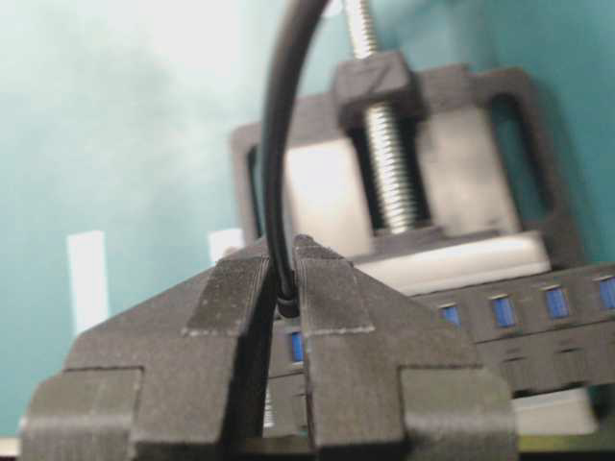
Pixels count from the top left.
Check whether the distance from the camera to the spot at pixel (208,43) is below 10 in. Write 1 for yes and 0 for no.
0
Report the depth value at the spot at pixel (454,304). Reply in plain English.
The range from the camera to the spot at pixel (454,304) is 9.8 in.
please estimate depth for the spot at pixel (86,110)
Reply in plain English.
The z-distance from the camera to the spot at pixel (86,110) is 14.4 in.
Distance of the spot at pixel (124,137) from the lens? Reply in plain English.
The camera sees the spot at pixel (124,137) at a depth of 14.0 in.
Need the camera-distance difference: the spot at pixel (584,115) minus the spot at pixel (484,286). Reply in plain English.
The difference in camera distance, the spot at pixel (584,115) minus the spot at pixel (484,286), is 2.8 in.
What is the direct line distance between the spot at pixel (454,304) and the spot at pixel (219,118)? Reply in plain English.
The actual distance between the spot at pixel (454,304) and the spot at pixel (219,118) is close to 6.9 in.
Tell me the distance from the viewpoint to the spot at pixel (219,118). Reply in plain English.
Along the camera's viewing axis, the spot at pixel (219,118) is 13.8 in out.
